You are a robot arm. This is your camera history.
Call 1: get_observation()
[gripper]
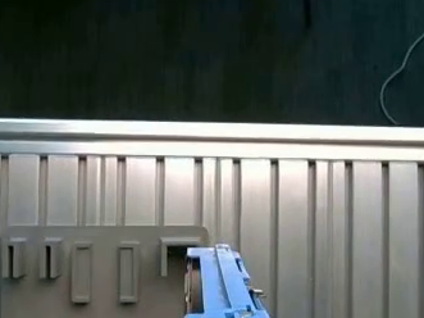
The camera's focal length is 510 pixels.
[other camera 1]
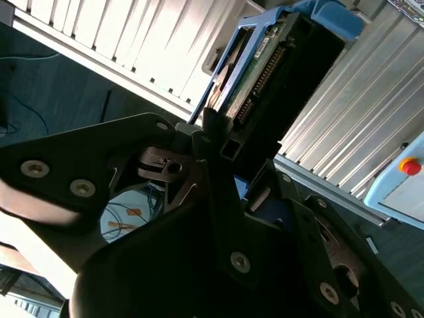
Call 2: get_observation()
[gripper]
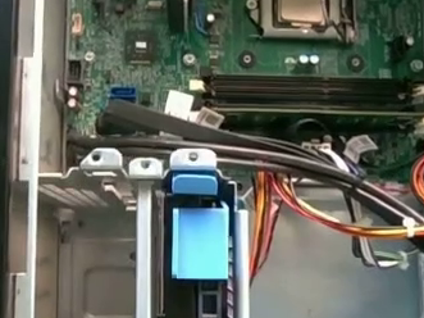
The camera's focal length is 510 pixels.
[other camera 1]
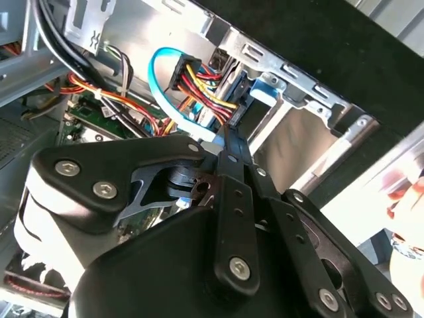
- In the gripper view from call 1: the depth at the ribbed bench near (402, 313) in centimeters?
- 52.6 centimeters.
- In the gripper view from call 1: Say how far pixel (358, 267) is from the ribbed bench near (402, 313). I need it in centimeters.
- 6.9 centimeters.
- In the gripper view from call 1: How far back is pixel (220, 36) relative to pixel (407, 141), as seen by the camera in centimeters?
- 87.3 centimeters.
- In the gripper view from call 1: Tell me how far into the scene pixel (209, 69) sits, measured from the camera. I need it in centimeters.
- 140.9 centimeters.
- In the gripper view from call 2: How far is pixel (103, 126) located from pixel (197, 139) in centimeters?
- 7.0 centimeters.
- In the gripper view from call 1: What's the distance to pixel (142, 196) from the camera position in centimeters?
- 52.0 centimeters.
